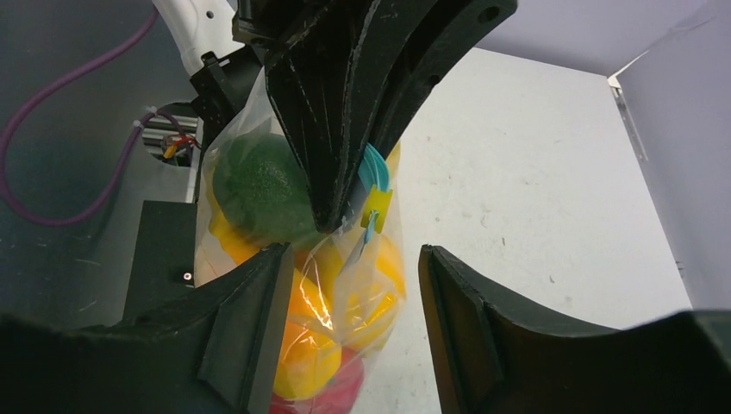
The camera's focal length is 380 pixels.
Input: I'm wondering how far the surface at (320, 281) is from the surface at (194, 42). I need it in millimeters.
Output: 288 mm
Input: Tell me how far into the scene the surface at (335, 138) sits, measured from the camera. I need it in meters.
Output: 0.16 m
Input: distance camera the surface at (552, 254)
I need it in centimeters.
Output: 57 cm
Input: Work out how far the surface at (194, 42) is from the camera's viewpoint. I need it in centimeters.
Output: 35 cm
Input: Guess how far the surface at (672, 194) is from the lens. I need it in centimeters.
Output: 70 cm
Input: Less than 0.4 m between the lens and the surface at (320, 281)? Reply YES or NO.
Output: YES
